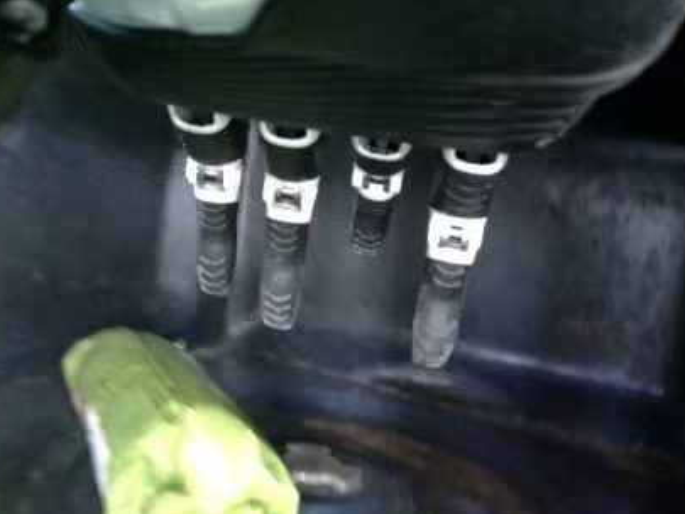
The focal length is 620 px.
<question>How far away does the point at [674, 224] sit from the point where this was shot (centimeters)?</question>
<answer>~29 centimeters</answer>
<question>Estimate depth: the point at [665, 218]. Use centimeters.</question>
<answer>~29 centimeters</answer>
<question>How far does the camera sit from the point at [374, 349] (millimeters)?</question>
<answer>~364 millimeters</answer>
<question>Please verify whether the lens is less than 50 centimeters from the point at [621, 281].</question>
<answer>Yes</answer>
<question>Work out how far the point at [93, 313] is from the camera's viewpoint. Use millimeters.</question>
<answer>~316 millimeters</answer>
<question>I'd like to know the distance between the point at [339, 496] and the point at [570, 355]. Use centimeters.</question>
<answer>~17 centimeters</answer>
